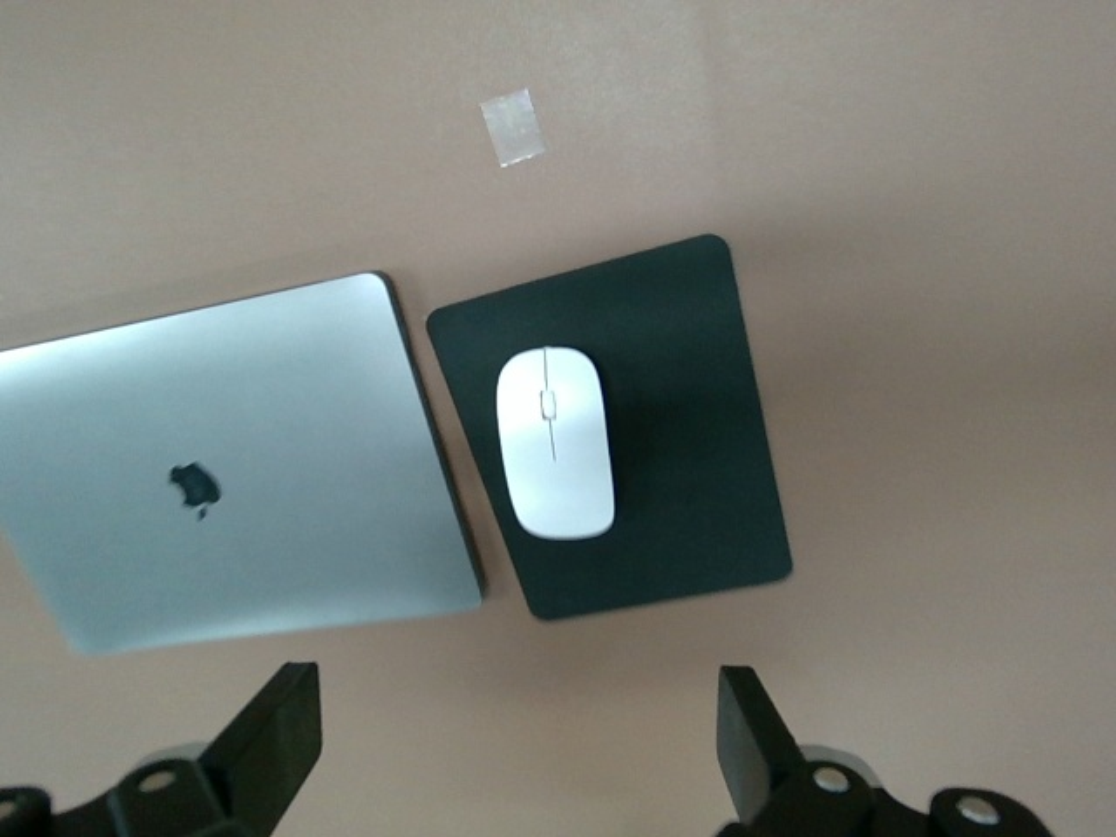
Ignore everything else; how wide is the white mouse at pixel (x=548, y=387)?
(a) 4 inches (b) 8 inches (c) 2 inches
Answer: (c) 2 inches
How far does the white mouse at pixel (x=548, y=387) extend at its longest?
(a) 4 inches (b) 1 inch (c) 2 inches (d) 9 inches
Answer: (a) 4 inches
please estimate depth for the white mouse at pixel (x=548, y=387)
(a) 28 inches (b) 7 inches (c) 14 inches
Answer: (c) 14 inches
